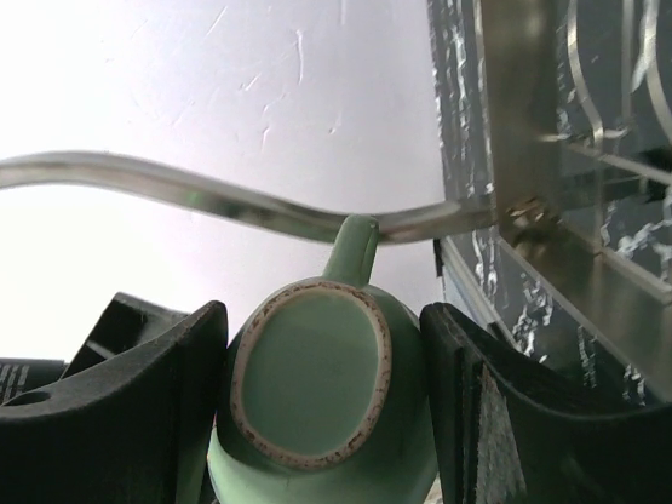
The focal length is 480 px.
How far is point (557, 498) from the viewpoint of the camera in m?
0.063

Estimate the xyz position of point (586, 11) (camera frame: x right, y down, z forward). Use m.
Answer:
(0.125, -0.119, 0.230)

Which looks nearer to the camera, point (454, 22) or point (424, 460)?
point (424, 460)

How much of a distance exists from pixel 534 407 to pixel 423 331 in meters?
0.067

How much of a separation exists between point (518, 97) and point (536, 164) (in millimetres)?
29

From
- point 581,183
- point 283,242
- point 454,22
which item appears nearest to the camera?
point 581,183

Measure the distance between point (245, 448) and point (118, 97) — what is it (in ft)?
1.786

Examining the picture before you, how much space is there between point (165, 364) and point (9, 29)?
582mm

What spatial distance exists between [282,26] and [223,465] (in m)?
0.510

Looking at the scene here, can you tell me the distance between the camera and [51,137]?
57.8cm

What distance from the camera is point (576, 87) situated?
253 millimetres

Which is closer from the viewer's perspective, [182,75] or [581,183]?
[581,183]

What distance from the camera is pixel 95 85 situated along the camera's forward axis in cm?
55.0

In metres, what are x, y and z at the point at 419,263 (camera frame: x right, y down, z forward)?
(0.129, 0.018, 0.729)

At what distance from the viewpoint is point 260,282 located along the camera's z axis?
2.345 feet

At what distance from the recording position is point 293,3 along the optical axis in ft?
1.710

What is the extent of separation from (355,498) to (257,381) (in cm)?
3.9

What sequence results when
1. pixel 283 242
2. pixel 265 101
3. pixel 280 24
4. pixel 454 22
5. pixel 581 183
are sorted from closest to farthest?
pixel 581 183
pixel 454 22
pixel 280 24
pixel 265 101
pixel 283 242

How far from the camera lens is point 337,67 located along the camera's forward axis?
1.838 feet

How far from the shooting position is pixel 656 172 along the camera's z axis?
204mm

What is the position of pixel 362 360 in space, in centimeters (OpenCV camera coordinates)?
(0.7, 2.8, 12.2)

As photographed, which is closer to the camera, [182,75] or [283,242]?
[182,75]

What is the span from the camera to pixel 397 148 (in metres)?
0.621
